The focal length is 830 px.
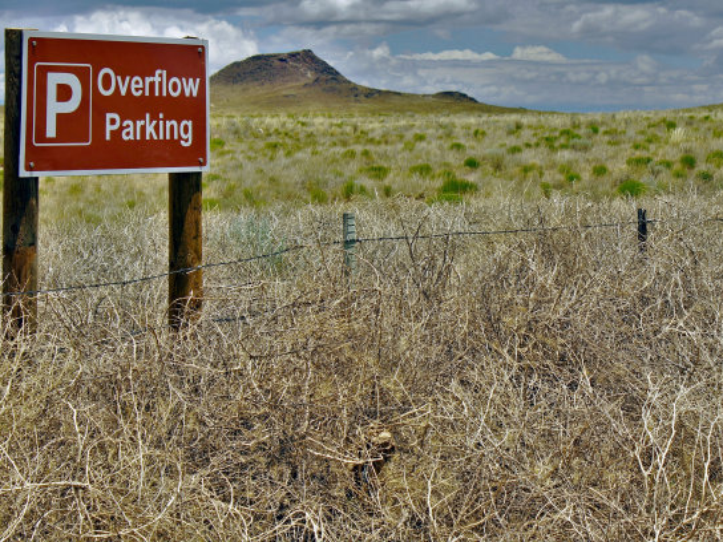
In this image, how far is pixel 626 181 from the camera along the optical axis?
46.0ft

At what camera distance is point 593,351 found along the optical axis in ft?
14.9

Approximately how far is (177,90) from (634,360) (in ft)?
9.51

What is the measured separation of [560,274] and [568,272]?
0.14 m

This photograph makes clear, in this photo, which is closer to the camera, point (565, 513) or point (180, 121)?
point (565, 513)

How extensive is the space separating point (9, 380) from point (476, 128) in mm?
27868

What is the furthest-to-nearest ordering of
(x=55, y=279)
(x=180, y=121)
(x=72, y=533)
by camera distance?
(x=55, y=279), (x=180, y=121), (x=72, y=533)

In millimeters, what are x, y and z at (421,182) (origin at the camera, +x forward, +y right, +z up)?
(14512, 1065, 1555)

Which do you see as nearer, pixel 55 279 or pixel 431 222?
pixel 55 279

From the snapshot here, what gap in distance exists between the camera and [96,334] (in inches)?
184

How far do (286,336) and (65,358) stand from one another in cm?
122

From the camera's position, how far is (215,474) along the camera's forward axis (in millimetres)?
3464

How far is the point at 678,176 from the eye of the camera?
14383 mm

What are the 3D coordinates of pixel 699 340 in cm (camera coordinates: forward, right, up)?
(443, 183, -38)

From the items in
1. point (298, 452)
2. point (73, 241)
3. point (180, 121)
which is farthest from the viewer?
point (73, 241)

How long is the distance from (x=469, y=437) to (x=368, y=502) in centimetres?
49

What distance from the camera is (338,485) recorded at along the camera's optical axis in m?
3.35

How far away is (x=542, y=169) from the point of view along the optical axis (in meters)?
16.5

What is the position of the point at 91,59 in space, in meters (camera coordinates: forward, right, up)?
(4.32, -1.41, 1.11)

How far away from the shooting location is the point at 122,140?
174 inches

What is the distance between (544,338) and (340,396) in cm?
160

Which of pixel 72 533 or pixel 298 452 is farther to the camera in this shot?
pixel 298 452

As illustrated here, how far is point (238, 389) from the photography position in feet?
12.1
